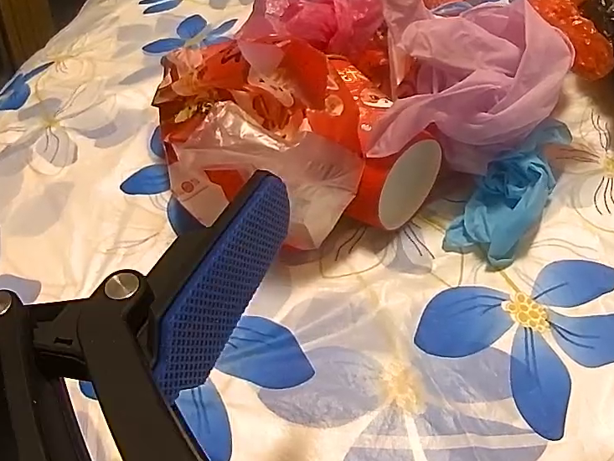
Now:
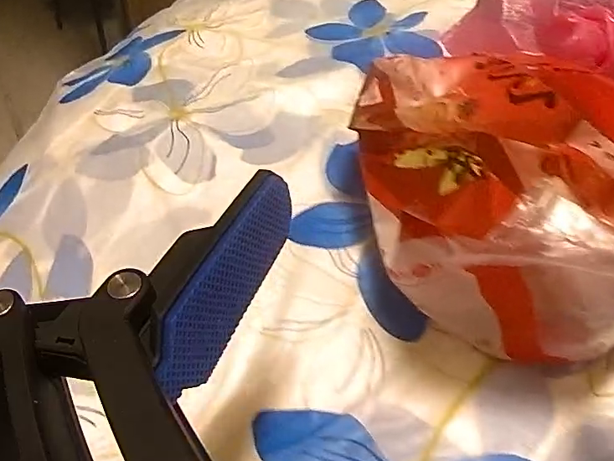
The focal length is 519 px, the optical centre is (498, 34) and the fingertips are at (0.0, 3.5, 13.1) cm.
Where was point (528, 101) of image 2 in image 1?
[229, 60]
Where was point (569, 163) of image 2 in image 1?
[263, 99]
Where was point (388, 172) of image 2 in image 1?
[171, 128]
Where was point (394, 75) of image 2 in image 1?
[176, 62]
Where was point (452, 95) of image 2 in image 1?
[200, 66]
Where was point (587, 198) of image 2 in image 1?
[270, 120]
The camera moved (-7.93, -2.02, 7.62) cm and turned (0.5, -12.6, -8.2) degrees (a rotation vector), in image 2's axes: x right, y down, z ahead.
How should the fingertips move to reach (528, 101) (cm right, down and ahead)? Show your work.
Same point in image 1: (229, 60)
Lens distortion: too large to triangulate
Depth ≈ 15.8 cm
Right of the camera = (x − centre x) × depth ÷ focal length = (528 − 498) × 15.8 ÷ 519 = 0.9 cm
Down from the camera = (y − centre y) × depth ÷ focal length = (101 − 34) × 15.8 ÷ 519 = 2.0 cm
From the fingertips = (right, down, depth) − fingertips = (0.9, 2.0, 15.8) − (0.0, 3.5, 13.1) = (0.9, -1.5, 2.7) cm
Would the fingertips close on that exact spot? no
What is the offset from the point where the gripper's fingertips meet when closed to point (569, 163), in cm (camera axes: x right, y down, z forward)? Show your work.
Same point in image 1: (263, 99)
Lens distortion: too large to triangulate
Depth ≈ 13.7 cm
Right of the camera = (x − centre x) × depth ÷ focal length = (569 − 498) × 13.7 ÷ 519 = 1.9 cm
Down from the camera = (y − centre y) × depth ÷ focal length = (163 − 34) × 13.7 ÷ 519 = 3.4 cm
From the fingertips = (right, down, depth) − fingertips = (1.9, 3.4, 13.7) − (0.0, 3.5, 13.1) = (1.9, -0.1, 0.6) cm
Would the fingertips close on that exact spot? maybe
